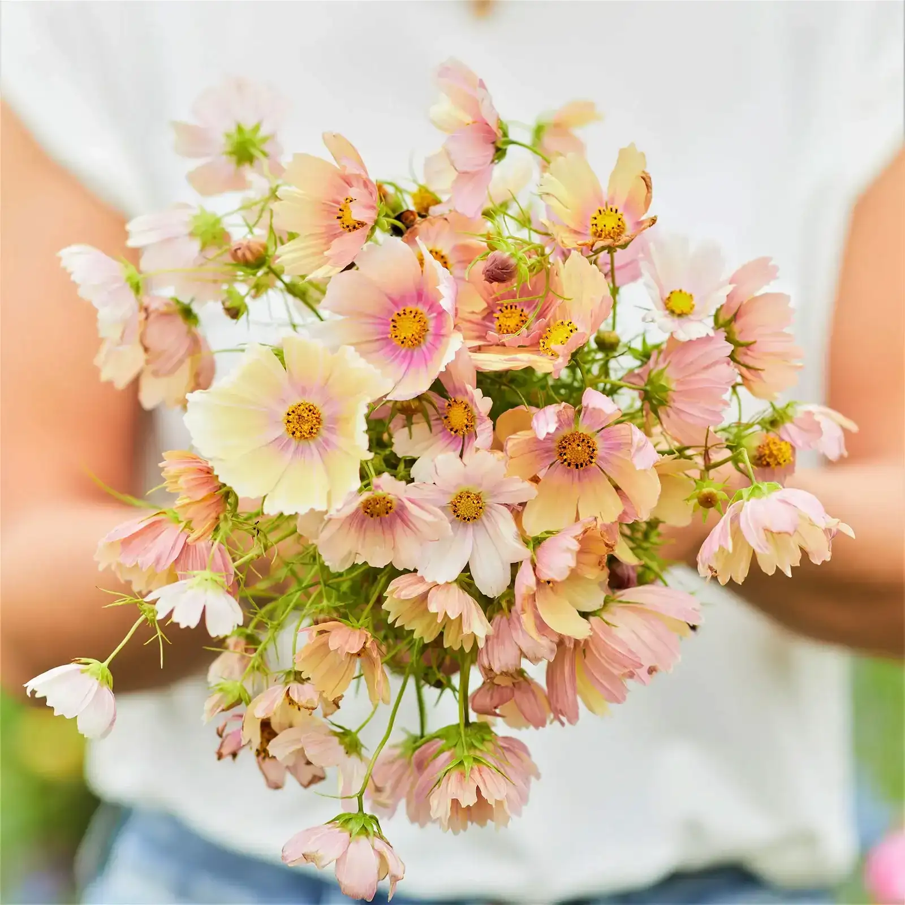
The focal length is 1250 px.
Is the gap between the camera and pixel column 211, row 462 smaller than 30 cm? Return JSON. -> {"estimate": false}
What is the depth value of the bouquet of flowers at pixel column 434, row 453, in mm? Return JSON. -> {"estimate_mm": 433}
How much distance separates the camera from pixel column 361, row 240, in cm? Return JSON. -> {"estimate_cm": 43.5}
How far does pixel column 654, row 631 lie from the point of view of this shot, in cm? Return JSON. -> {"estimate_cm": 44.7}
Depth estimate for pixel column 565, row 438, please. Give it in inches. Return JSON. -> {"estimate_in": 17.0}
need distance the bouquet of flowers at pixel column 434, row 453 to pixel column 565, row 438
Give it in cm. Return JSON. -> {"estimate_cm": 4.6}
